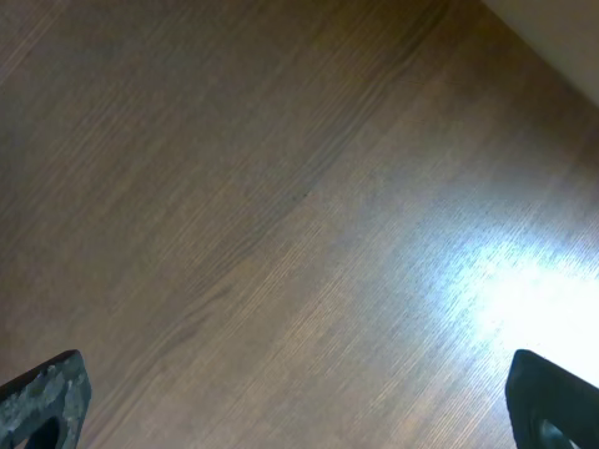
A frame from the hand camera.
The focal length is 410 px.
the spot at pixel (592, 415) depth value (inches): 3
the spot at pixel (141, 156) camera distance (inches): 15
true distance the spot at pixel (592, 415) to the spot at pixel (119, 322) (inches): 15
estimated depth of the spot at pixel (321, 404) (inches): 16
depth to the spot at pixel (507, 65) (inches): 16
